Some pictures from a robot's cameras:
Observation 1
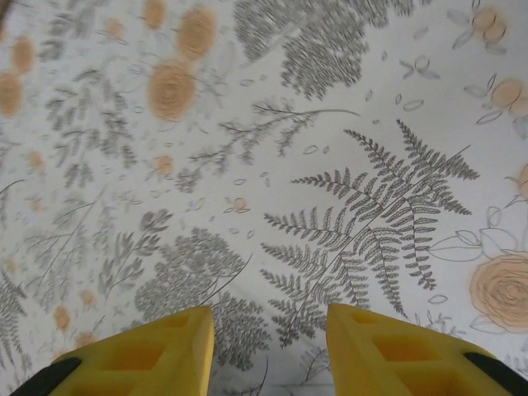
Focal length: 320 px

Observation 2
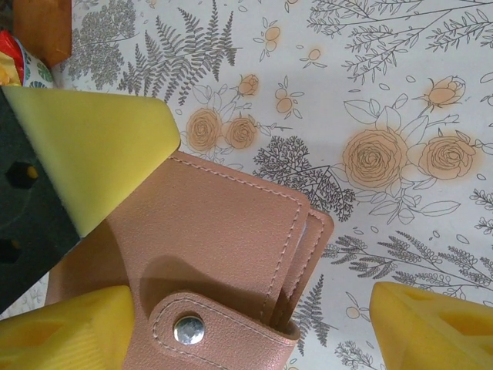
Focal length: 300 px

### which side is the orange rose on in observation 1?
right

